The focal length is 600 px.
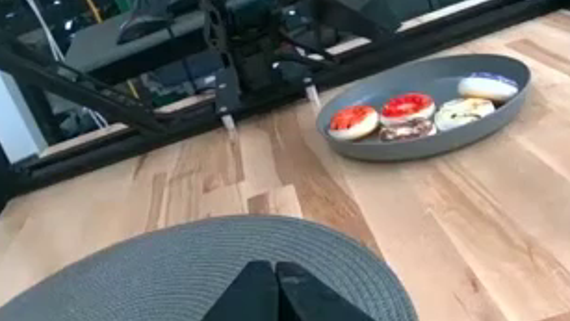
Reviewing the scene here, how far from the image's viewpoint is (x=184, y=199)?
1.893 ft

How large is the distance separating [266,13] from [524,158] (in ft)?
1.144

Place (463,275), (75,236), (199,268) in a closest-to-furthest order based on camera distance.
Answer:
(463,275)
(199,268)
(75,236)

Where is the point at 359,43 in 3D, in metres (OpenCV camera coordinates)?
(0.099, -0.160, 0.851)

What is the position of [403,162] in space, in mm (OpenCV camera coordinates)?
(97, 2, 516)

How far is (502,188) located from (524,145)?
6.4 cm

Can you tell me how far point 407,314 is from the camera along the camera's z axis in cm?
34.4

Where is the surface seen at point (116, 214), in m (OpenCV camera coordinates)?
(-0.171, 0.054, 0.594)

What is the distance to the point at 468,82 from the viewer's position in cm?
56.2

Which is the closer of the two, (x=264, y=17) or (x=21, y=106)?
(x=264, y=17)

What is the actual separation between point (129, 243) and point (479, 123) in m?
0.312

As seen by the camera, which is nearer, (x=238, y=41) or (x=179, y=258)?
(x=179, y=258)

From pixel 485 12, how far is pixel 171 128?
0.425 meters

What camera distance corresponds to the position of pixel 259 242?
46.1 cm

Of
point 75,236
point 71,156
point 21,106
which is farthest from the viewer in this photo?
point 21,106

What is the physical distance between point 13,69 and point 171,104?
0.709 ft

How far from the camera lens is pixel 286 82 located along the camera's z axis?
2.448 ft

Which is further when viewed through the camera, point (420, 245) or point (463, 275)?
point (420, 245)

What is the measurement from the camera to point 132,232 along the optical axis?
21.54 inches

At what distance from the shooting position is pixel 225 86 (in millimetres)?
748

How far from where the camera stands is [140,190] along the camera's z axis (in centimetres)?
63.8

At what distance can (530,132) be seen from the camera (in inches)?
19.68

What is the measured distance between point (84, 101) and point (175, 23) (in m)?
0.476
